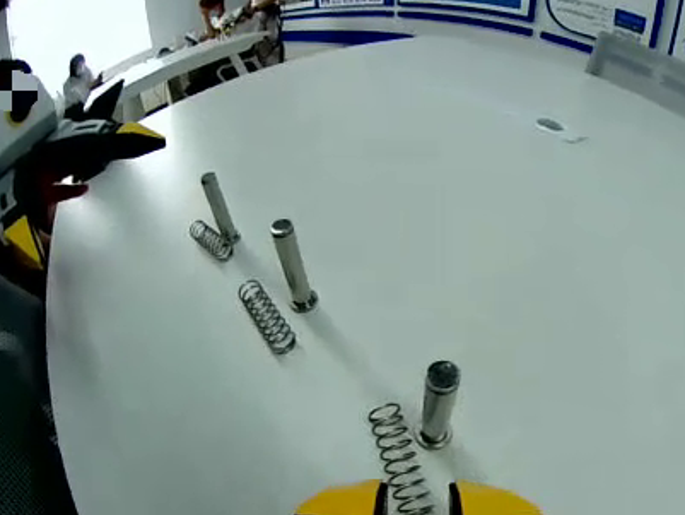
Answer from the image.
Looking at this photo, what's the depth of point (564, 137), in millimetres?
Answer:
Around 372 millimetres.
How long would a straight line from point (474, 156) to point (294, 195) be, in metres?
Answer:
About 0.177 metres apart.
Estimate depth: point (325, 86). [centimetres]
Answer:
57.4 centimetres from the camera.
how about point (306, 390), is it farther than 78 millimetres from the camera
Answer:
yes
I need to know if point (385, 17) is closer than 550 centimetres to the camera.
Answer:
yes
